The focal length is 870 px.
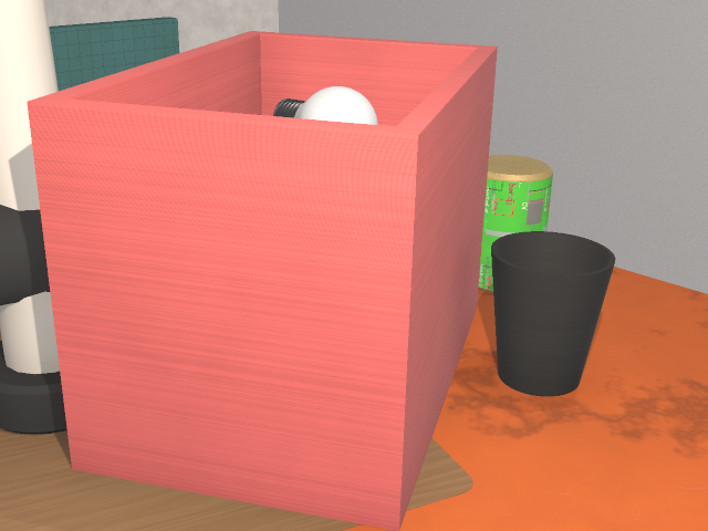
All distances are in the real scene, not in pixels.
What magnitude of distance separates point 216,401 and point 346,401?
0.075 meters

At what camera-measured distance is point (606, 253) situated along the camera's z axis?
0.606 meters

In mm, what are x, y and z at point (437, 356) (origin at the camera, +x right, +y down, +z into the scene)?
(52, 57, 541)

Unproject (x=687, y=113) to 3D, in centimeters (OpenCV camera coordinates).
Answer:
(35.5, -16.2, 92.2)

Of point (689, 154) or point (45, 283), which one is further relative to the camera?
point (689, 154)

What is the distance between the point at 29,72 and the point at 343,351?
0.845ft

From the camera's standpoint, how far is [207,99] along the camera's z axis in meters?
0.614

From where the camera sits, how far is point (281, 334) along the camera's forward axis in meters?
0.450

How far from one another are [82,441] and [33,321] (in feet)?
0.279

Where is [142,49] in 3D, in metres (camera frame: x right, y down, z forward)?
(-0.287, -0.293, 1.190)

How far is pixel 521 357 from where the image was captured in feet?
1.977

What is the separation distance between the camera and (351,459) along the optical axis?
1.531 ft

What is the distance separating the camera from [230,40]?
2.152 feet

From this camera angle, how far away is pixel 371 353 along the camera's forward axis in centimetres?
44.0

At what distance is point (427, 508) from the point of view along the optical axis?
495 millimetres

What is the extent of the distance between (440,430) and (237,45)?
319 mm

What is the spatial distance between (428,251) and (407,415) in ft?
0.284

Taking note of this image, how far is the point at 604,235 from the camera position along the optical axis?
1029 mm

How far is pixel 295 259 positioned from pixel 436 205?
0.086m
